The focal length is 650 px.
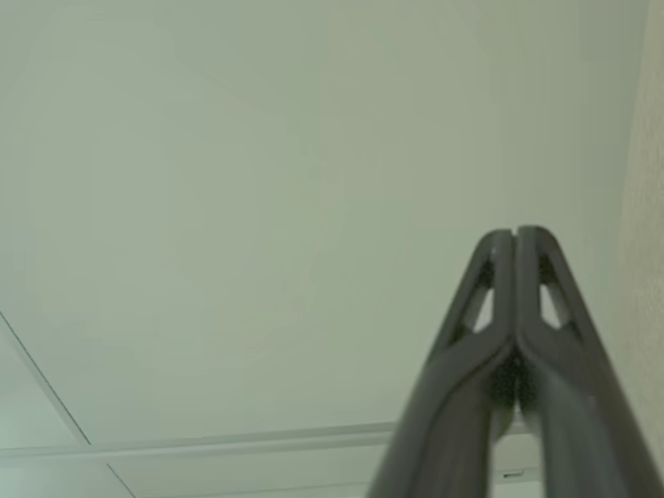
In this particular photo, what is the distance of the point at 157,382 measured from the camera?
123.5 cm

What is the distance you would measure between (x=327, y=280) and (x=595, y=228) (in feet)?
1.398

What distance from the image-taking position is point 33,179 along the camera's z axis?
0.987 metres

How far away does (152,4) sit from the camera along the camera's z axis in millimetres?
806

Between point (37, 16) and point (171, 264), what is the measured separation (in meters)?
0.389

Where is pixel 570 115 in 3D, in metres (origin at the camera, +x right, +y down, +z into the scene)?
(0.317, -0.176, 0.815)

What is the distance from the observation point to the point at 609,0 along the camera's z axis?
0.705 metres

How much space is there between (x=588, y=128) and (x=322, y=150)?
0.366 metres

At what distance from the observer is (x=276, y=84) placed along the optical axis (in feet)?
2.790

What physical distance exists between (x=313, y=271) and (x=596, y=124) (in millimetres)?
485

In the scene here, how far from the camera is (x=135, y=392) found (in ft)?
4.130

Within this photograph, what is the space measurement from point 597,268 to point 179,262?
0.644 m

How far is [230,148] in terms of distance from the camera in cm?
91.9

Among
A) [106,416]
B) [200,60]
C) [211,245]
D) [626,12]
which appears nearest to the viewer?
[626,12]

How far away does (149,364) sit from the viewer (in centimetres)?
120.5

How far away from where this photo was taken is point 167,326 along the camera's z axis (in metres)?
1.145

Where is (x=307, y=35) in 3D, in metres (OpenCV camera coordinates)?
(-0.028, -0.258, 0.801)

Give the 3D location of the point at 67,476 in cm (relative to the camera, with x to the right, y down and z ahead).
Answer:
(-46.2, 41.0, 134.6)

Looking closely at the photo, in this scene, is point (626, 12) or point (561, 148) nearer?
point (626, 12)

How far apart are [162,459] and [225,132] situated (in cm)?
69.1

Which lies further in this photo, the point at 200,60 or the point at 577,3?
the point at 200,60

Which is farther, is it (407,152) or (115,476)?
(115,476)

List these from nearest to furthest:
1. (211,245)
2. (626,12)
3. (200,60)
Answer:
(626,12), (200,60), (211,245)
